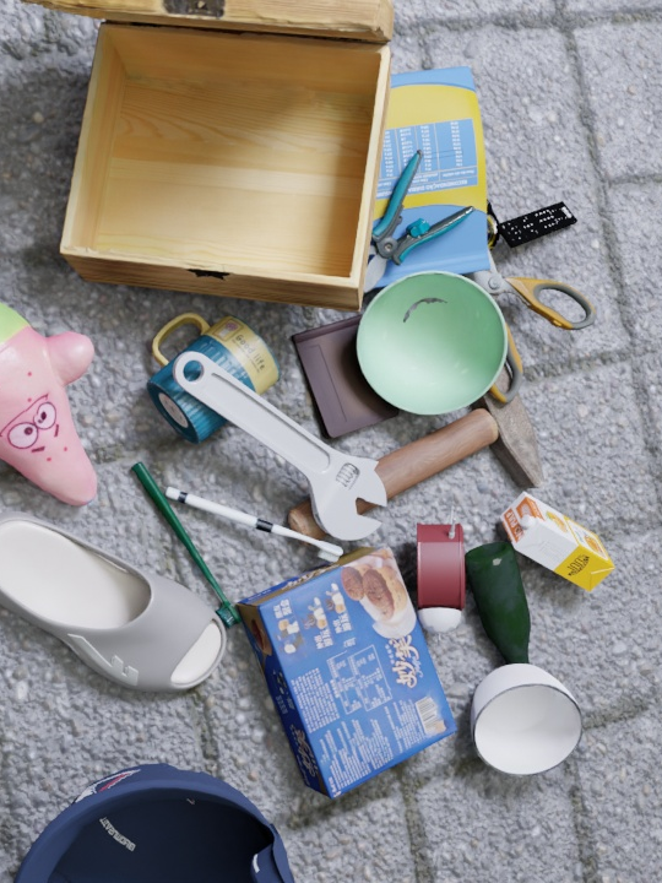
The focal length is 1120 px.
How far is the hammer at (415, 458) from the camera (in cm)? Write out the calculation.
Edges: (287, 514), (539, 453)
True size across the line of sight ≈ 27.4 cm
Apparent size = √((539 - 287)² + (514 - 453)²) = 259 px
Depth = focal length · true size / apparent size = 1120 · 27.4 / 259 = 118.5 cm
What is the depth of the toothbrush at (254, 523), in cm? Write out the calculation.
Edges: (164, 492), (340, 556)
True size across the line of sight ≈ 18.6 cm
Apparent size = √((340 - 164)² + (556 - 492)²) = 187 px
Depth = focal length · true size / apparent size = 1120 · 18.6 / 187 = 111.4 cm
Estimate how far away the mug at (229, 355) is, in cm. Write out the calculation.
Edges: (156, 408), (252, 329)
True size across the line of sight ≈ 12.1 cm
Apparent size = √((252 - 156)² + (408 - 329)²) = 124 px
Depth = focal length · true size / apparent size = 1120 · 12.1 / 124 = 109.3 cm
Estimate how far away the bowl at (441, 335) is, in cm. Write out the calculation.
Edges: (356, 343), (508, 343)
True size across the line of sight ≈ 15.6 cm
Apparent size = 508 - 356 = 152 px
Depth = focal length · true size / apparent size = 1120 · 15.6 / 152 = 114.9 cm
